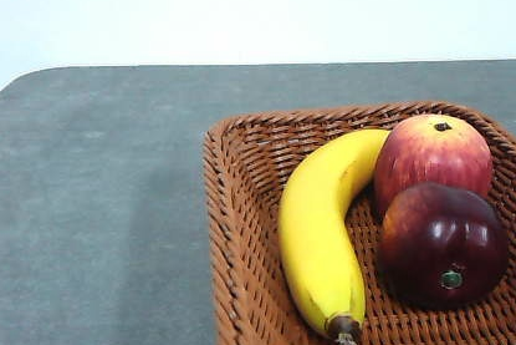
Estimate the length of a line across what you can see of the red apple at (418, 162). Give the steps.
Actual span ≈ 6.6 cm
Edges: (375, 172), (488, 147)
Span in pixels = √((488 − 375)² + (172 − 147)²) = 116 px
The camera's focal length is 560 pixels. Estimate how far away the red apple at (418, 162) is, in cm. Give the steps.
Depth = focal length × actual span / span in pixels = 560 × 6.6 / 116 = 31.9 cm
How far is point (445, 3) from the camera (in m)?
0.660
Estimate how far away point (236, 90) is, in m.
0.615
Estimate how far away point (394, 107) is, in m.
0.399
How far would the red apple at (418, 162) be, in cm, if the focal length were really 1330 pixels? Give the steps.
Depth = focal length × actual span / span in pixels = 1330 × 6.6 / 116 = 75.7 cm
